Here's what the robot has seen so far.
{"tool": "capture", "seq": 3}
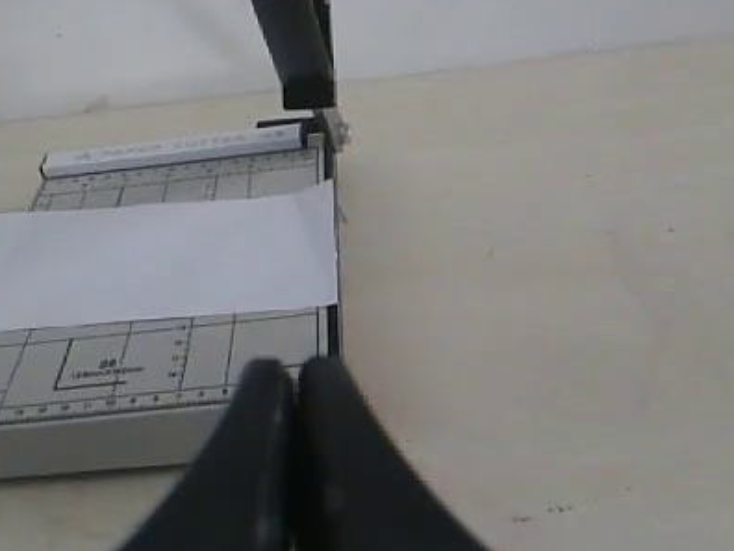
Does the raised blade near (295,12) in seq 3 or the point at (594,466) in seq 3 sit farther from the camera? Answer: point at (594,466) in seq 3
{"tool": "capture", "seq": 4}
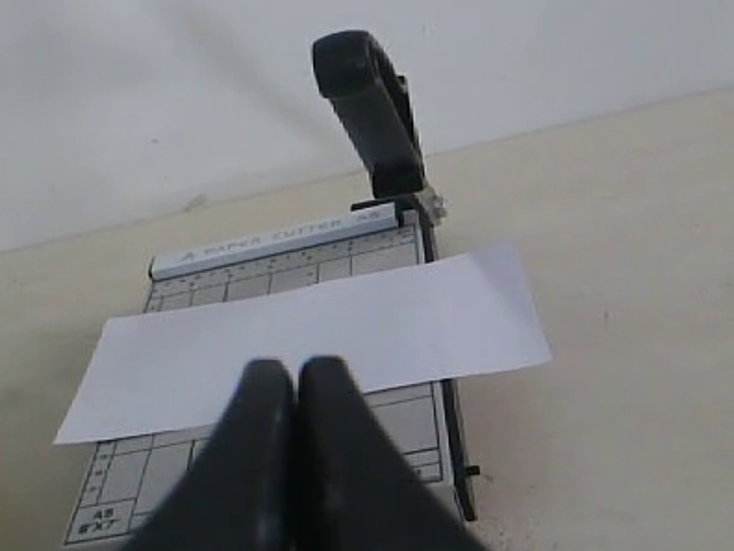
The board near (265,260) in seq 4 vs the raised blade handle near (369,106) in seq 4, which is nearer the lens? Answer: raised blade handle
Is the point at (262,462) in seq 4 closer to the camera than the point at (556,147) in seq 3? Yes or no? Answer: yes
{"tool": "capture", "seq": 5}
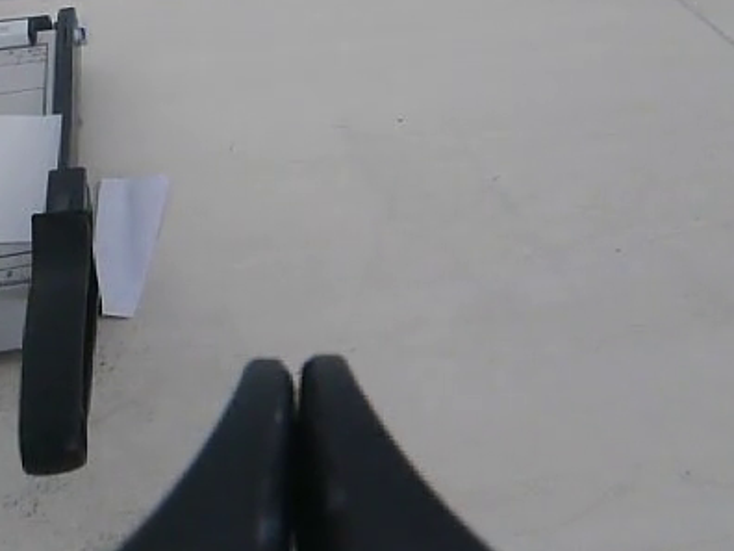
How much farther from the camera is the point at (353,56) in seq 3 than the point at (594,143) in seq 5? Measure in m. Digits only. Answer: 0.187
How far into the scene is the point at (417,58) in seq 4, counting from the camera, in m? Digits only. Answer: 0.643
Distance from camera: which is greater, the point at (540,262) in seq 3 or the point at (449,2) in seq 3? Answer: point at (449,2) in seq 3
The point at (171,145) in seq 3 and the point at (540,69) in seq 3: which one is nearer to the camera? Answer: point at (171,145) in seq 3
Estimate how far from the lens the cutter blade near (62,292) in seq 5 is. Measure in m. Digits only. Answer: 0.295
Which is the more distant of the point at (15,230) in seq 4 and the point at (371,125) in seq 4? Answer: point at (15,230) in seq 4
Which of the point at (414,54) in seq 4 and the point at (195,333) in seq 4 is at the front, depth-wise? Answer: point at (195,333) in seq 4
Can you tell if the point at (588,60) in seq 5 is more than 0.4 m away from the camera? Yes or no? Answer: yes
